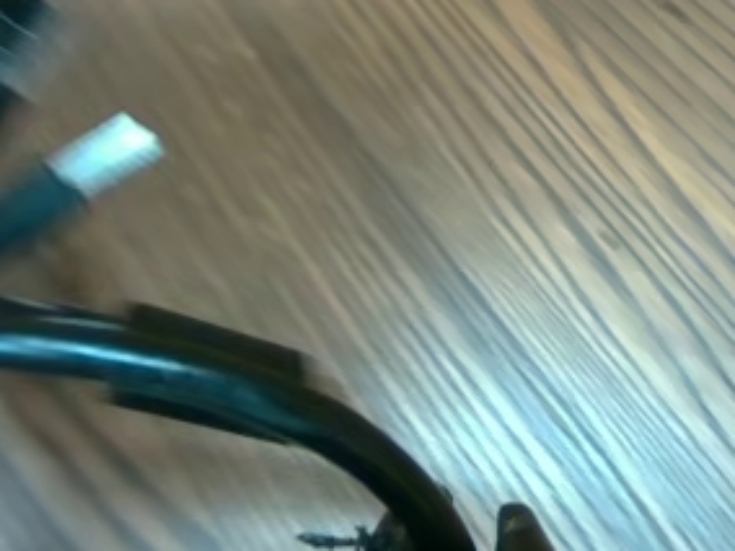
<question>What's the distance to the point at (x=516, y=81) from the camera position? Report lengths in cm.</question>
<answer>24.6</answer>
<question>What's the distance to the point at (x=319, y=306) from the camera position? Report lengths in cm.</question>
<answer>23.3</answer>
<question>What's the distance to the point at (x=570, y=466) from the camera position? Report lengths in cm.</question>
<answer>21.3</answer>
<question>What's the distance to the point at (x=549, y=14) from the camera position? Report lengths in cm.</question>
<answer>25.2</answer>
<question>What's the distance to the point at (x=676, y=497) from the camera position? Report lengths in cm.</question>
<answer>20.7</answer>
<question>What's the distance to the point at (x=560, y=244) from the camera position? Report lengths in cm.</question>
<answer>23.0</answer>
